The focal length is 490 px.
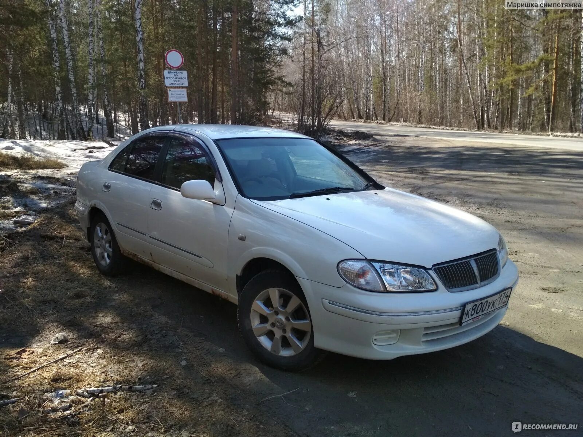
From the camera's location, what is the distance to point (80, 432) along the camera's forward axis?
264 centimetres

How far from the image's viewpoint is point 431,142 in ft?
66.9

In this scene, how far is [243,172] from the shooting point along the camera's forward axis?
3.95 m

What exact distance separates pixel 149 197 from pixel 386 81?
47880 mm

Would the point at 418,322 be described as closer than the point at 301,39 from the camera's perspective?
Yes

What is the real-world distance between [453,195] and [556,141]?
1282 centimetres

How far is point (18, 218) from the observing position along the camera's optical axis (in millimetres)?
7156

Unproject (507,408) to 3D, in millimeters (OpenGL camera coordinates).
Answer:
(1263, -1110, -2869)

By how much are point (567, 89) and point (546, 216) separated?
32.7 meters

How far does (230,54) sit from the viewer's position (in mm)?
29000

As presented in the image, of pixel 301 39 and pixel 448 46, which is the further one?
pixel 448 46

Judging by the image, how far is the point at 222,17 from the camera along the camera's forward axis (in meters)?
26.0

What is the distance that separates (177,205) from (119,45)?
33.3 m

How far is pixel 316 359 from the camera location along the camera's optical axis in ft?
10.3

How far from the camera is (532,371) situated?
10.8 feet

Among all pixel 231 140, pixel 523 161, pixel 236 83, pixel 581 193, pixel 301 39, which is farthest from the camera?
pixel 301 39

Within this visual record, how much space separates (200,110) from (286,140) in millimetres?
20787

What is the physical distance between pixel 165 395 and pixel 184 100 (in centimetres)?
1003

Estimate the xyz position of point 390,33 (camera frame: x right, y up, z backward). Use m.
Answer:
(10.32, 19.30, -51.25)

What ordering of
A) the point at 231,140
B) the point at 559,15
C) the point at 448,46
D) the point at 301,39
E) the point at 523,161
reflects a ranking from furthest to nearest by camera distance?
the point at 448,46
the point at 301,39
the point at 559,15
the point at 523,161
the point at 231,140

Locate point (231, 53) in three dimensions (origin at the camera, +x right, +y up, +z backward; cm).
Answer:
(-285, 790, -2348)

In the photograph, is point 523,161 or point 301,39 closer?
point 523,161

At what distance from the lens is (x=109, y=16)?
31922 mm
